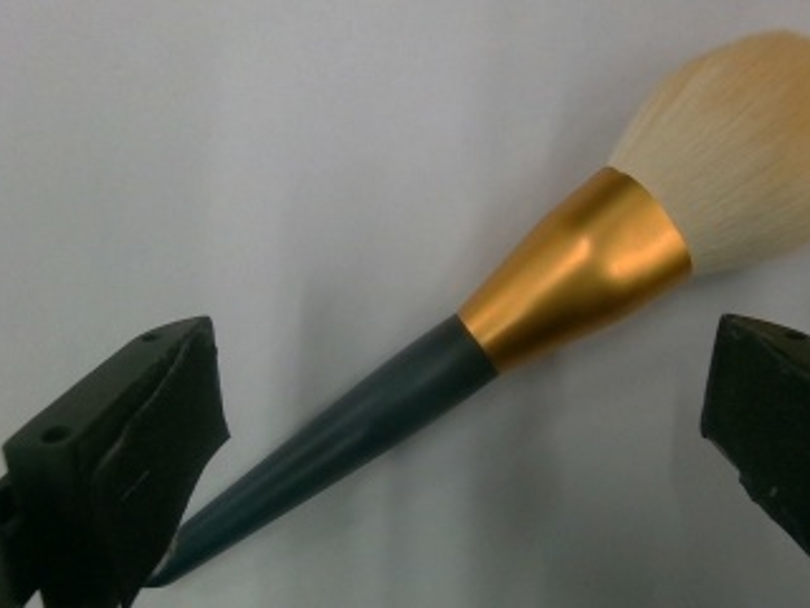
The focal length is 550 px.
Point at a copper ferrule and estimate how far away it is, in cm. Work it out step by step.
Location: (601, 259)
Endpoints: (475, 336), (663, 211)
Size in the image = √((663 - 475)² + (336 - 211)²) = 226 px
Real size ≈ 4.6 cm
Depth = focal length · real size / size in the image = 550 · 4.6 / 226 = 11.2 cm
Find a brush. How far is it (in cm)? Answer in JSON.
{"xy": [750, 150], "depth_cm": 10.2}
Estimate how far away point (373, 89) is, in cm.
13.8
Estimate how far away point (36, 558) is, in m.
0.06
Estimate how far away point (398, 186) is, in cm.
13.7
